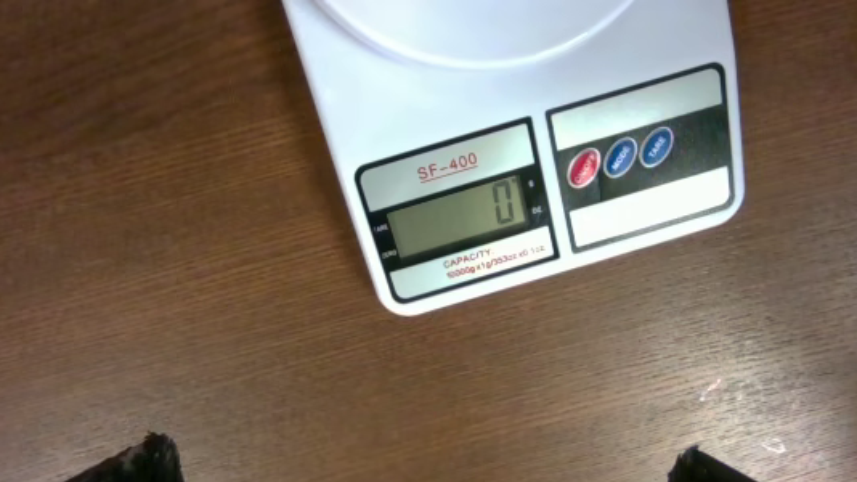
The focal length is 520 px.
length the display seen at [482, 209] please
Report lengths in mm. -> 51 millimeters
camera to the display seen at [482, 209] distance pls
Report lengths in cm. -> 19.9 centimeters
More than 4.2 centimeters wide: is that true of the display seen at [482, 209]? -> No
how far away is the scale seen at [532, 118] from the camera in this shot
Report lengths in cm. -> 19.1 centimeters
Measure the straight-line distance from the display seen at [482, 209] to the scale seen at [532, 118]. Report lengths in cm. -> 3.8 centimeters
